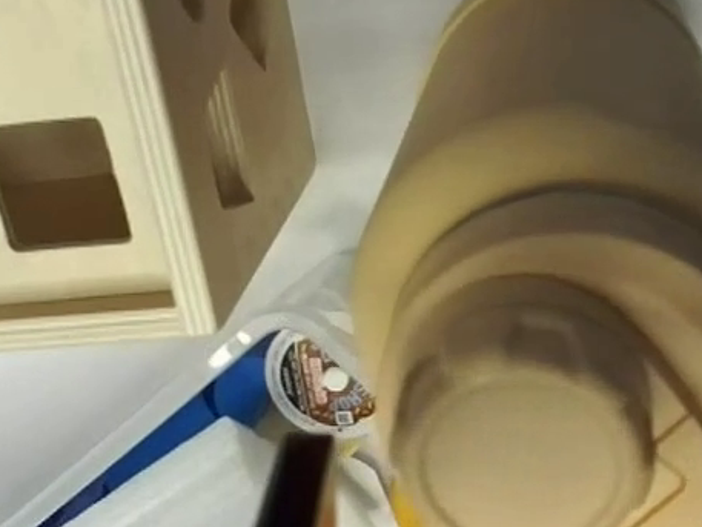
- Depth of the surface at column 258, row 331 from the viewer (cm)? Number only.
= 42.4
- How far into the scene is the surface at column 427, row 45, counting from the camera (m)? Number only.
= 0.410
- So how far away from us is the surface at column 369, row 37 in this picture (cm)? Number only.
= 41.3
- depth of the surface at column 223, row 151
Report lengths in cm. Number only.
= 33.9
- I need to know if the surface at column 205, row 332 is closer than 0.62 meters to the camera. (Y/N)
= Y
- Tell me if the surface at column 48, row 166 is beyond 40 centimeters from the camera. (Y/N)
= N
